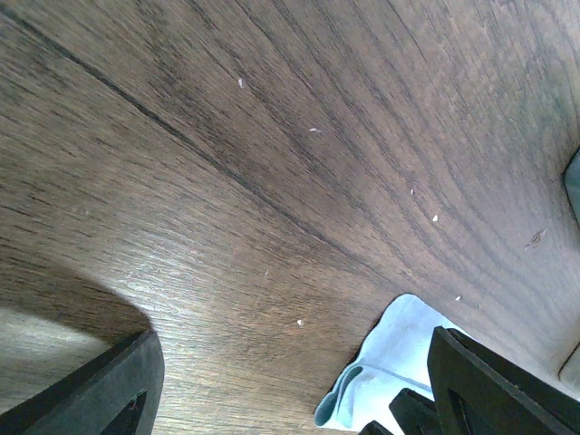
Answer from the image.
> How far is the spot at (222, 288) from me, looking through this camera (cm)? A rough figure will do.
10 cm.
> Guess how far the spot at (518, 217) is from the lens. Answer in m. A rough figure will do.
0.20 m.
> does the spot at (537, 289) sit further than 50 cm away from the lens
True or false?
False.
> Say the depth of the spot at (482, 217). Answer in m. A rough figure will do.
0.17 m.
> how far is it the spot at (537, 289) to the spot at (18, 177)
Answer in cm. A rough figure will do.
32 cm.
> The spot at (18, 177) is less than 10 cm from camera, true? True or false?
True.
